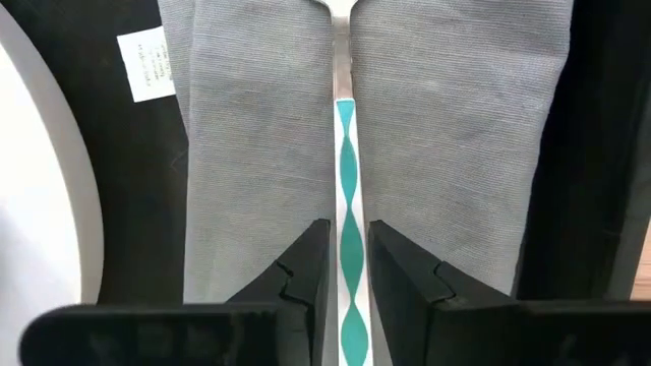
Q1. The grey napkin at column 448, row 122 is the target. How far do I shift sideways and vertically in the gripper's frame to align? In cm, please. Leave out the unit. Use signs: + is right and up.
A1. [+3, +4]

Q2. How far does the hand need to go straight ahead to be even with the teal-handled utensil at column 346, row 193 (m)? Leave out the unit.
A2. 0.01

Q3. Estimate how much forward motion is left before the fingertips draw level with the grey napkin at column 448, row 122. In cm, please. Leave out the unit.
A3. 1

